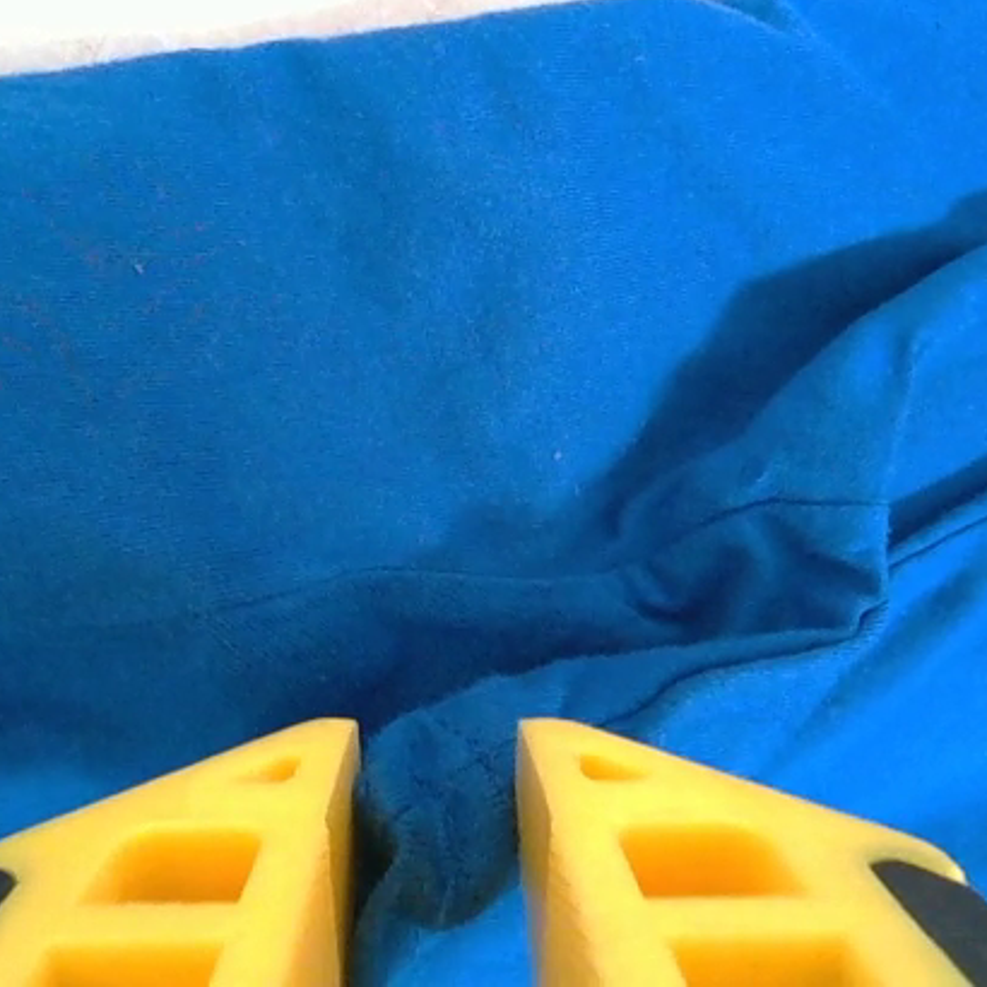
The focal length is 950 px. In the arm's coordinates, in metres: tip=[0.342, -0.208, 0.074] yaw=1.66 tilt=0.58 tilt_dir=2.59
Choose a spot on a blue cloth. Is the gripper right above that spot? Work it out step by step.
Blue cloth: at (711, 379)
Spot straight below the gripper: (439, 770)
Gap right in the image: about 0.062 m
Gap up in the image: about 0.040 m
Image right, in the arm's axes = (cos(yaw), sin(yaw)) = (cos(1.66), sin(1.66)) = (-0.089, 0.996)
Image up, in the arm's axes = (-sin(yaw), cos(yaw)) = (-0.996, -0.089)
Move = gap right * image right + gap up * image up = 0.062 * (-0.089, 0.996) + 0.040 * (-0.996, -0.089) = (-0.045, 0.058) m
New position = tip + move = (0.342, -0.208) + (-0.045, 0.058) = (0.297, -0.150) m
Length of the move = sqrt((-0.045)^2 + 0.058^2) = 0.073 m
Lined up (within 0.02 m)? 0.073 >= 0.02, so no
